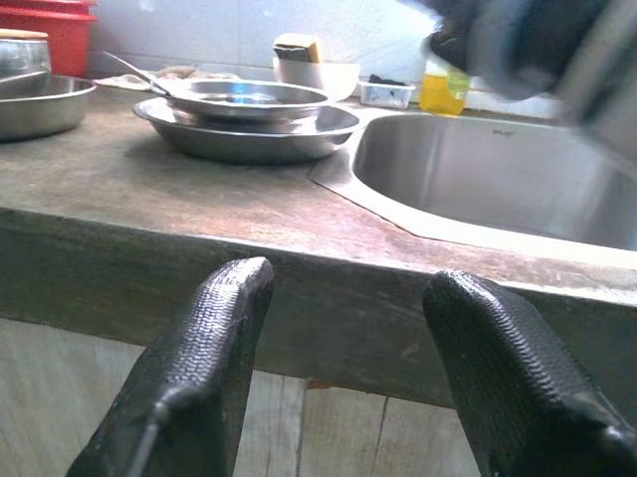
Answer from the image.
the spot at (243, 321) distance from viewpoint ... 72 mm
range to the spot at (517, 159) ... 626 mm
the spot at (149, 207) z-depth ... 216 mm
distance from the spot at (251, 194) to the spot at (613, 302) ... 192 mm
